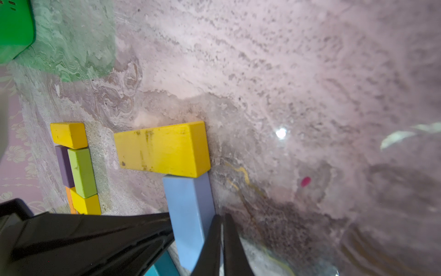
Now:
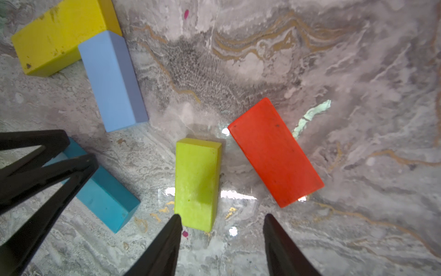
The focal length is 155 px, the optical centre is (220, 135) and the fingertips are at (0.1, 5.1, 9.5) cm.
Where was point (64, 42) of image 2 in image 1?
[154, 165]
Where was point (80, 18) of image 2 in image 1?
[171, 153]
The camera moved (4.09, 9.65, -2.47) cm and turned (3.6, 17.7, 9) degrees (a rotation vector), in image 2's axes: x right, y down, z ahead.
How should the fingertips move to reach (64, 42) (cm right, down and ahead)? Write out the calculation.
Match in image 1: (154, 165)
Lens distortion: small
Corrected for the turn = (154, 165) rotated by (-3.6, -17.7, -9) degrees = (93, 199)
Shift in y = 199 - 42 = 157 px
Pixels from centre = 199 - 135 = 64 px
Depth = (focal length × move down - pixels from centre × move ahead) / shift = (155 × 9.65 - 64 × (-2.47)) / 157 = (1495.75 - (-158.08)) / 157 = 1653.83 / 157 = 10.5 cm
Right of the camera ≈ -10.6 cm
Down from the camera ≈ -5.8 cm
From the fingertips = (right, down, depth) - fingertips = (-10.6, -5.8, 10.5) - (0.1, 5.1, 9.5) = (-10.7, -10.9, 1.0) cm
Would the fingertips close on that exact spot? no
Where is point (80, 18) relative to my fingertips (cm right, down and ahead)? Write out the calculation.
Match in image 1: (171, 153)
Lens distortion: small
Corrected for the turn = (171, 153) rotated by (-3.6, -17.7, -9) degrees = (115, 180)
Shift in y = 180 - 18 = 162 px
Pixels from centre = 180 - 135 = 45 px
Depth = (focal length × move down - pixels from centre × move ahead) / shift = (155 × 9.65 - 45 × (-2.47)) / 162 = (1495.75 - (-111.15)) / 162 = 1606.9 / 162 = 9.9 cm
Right of the camera ≈ -9.0 cm
Down from the camera ≈ -7.0 cm
From the fingertips = (right, down, depth) - fingertips = (-9.0, -7.0, 9.9) - (0.1, 5.1, 9.5) = (-9.1, -12.1, 0.4) cm
Would the fingertips close on that exact spot? no
